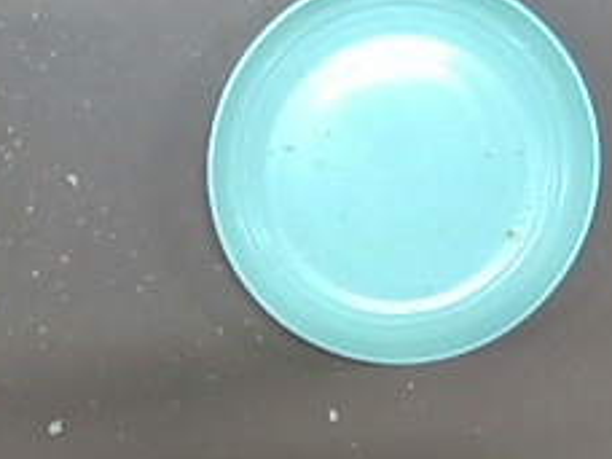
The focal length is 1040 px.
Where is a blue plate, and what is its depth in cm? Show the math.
Position in the image: (406, 138)
Endpoints: (263, 305), (543, 25)
Apparent size = sqrt((543 - 263)^2 + (305 - 25)^2) = 396 px
Actual size: about 19.8 cm
Distance from the camera = focal length * actual size / apparent size = 1040 * 19.8 / 396 = 52.0 cm
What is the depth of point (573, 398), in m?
0.573
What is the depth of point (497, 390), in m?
0.571
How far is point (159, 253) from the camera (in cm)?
55.2
